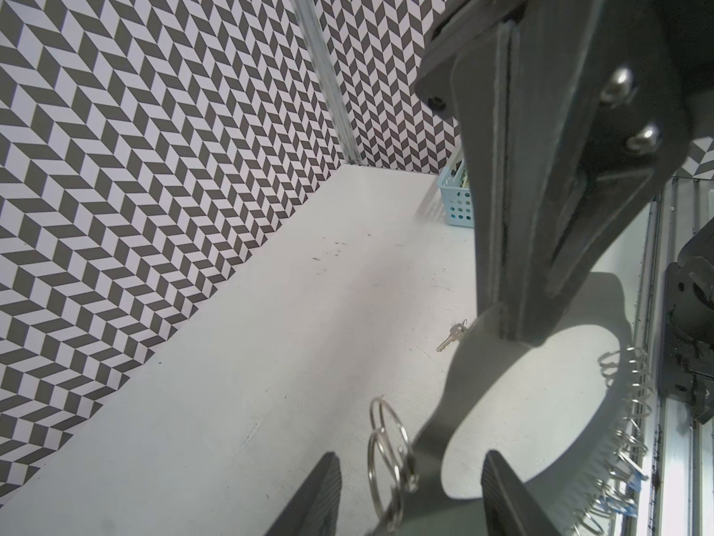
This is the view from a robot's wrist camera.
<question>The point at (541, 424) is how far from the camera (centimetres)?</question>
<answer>30.6 centimetres</answer>
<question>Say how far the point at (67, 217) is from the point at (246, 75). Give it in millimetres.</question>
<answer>344 millimetres</answer>
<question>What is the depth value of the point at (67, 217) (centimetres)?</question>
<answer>45.2 centimetres</answer>
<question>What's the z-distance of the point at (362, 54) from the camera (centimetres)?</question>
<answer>64.2 centimetres</answer>
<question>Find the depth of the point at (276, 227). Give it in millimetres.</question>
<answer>707 millimetres</answer>
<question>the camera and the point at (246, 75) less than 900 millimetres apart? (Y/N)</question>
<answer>Y</answer>
